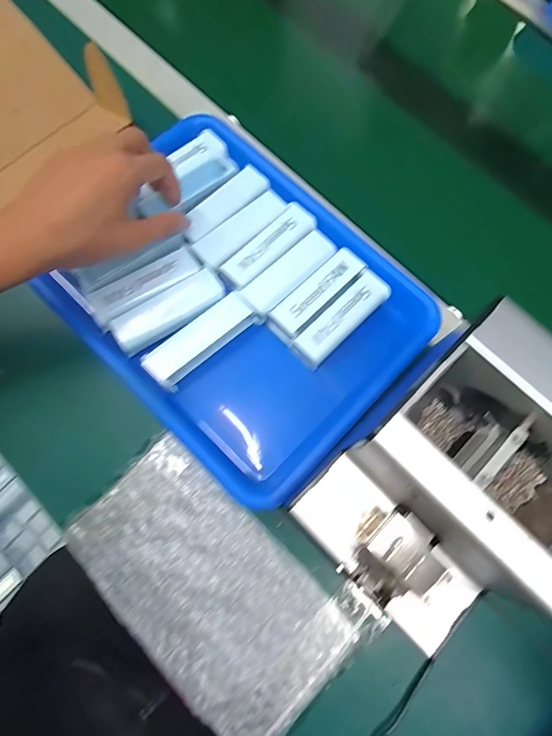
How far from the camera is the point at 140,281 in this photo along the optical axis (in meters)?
0.364

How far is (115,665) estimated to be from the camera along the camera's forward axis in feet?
1.543

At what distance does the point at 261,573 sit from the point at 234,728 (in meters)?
0.103

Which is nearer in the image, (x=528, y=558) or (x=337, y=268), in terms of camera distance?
(x=528, y=558)

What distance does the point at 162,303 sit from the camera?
0.362m

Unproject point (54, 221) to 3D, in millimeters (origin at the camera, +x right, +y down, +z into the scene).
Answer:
(-155, -102, 283)

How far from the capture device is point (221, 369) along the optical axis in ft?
1.210

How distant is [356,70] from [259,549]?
1.090 m

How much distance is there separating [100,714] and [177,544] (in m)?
0.288

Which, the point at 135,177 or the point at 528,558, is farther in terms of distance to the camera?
the point at 135,177

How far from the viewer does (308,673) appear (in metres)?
0.308

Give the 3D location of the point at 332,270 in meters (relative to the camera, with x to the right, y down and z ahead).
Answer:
(0.053, -0.091, 0.380)

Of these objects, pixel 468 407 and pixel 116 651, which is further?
pixel 116 651

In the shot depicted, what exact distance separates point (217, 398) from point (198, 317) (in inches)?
2.92

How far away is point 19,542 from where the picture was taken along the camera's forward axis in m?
0.720

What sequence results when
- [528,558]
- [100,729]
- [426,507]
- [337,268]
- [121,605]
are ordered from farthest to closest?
[100,729] > [337,268] > [121,605] > [426,507] > [528,558]

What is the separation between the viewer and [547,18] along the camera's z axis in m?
0.545

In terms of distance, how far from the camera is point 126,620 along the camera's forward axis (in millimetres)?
310

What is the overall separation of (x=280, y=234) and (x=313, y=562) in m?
0.291

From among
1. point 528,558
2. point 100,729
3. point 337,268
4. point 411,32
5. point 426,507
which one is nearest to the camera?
point 528,558

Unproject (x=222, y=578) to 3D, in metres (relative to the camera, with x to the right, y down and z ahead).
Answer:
(-0.043, 0.167, 0.323)

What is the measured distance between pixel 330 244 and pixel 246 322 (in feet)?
0.372

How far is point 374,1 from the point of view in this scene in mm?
879
